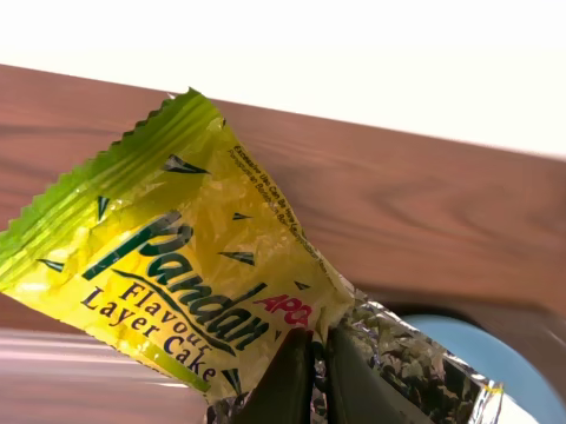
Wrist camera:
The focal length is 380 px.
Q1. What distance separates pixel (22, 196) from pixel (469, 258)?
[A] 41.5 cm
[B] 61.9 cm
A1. A

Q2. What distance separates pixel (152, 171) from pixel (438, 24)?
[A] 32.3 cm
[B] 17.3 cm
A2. A

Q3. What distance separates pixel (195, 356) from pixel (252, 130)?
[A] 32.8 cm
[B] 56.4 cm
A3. A

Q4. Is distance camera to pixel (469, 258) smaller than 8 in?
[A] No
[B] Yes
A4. A

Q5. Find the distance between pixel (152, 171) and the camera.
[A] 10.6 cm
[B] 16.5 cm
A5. A

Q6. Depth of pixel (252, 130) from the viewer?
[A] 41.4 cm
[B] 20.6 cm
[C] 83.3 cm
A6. A

